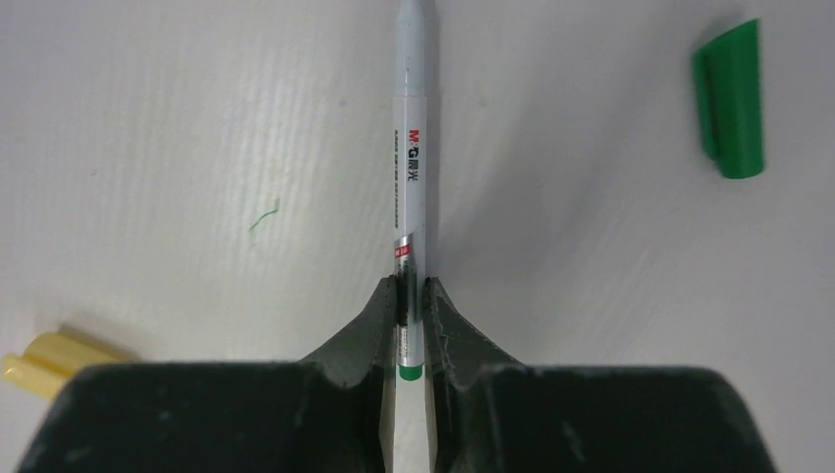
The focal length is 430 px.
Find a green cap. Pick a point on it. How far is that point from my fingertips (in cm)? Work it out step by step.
Where the fingertips would meet: at (410, 286), depth ≈ 15.0 cm
Green cap: at (726, 61), depth ≈ 11.4 cm
Ahead = object depth − fingertip depth = 11.4 − 15.0 = -3.6 cm
Right of the fingertips ≈ 8.5 cm
Down from the fingertips ≈ -6.4 cm
Straight-line distance = √(ahead² + right² + down²) = √((-3.6)² + 8.5² + (-6.4)²) = 11.2 cm
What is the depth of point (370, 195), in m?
0.144
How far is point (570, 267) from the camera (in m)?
0.146
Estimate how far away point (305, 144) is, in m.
0.140
